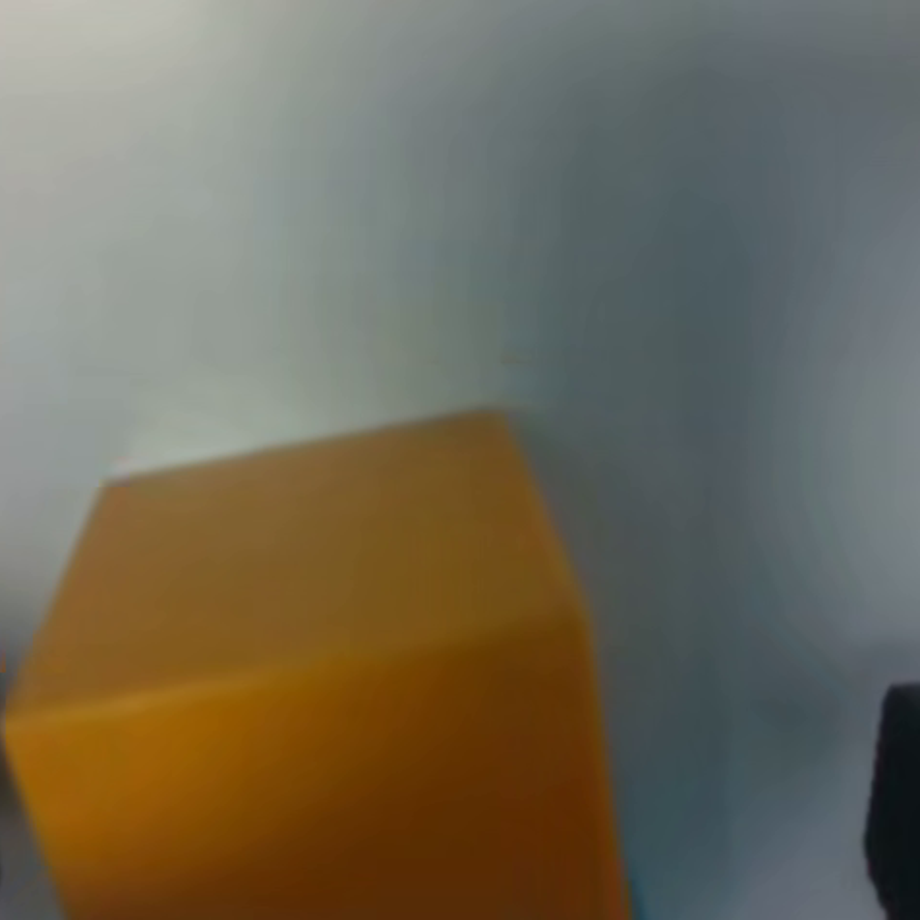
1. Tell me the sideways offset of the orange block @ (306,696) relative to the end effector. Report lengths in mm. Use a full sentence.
Centering the tool tip on the orange block @ (306,696) calls for a sideways translation of 9mm left.
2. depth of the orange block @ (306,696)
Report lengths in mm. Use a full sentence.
Along the camera's viewing axis, the orange block @ (306,696) is 91mm out.
